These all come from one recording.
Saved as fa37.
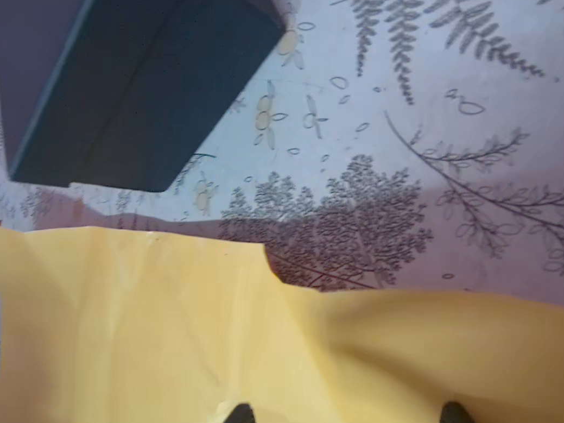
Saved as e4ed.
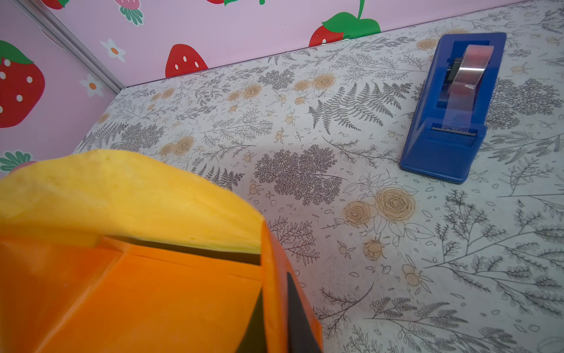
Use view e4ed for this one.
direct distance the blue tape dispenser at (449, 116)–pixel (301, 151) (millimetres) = 170
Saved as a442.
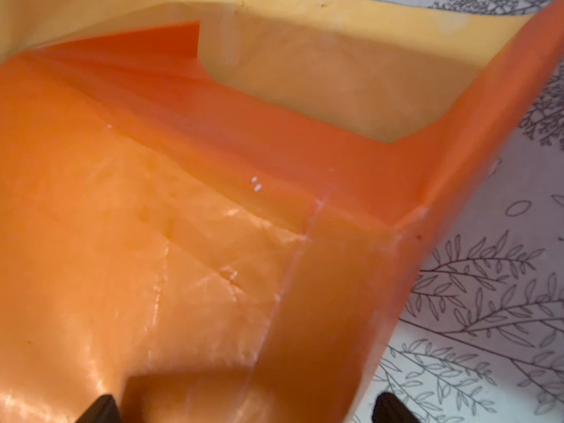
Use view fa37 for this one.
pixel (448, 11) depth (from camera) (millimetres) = 123
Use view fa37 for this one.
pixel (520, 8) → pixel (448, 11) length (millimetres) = 25
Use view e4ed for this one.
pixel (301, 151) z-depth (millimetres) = 299
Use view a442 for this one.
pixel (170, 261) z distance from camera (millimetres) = 84
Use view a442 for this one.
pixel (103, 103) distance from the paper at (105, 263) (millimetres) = 39
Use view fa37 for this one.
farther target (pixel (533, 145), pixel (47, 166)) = pixel (47, 166)
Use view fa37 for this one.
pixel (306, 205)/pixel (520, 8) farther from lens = pixel (306, 205)
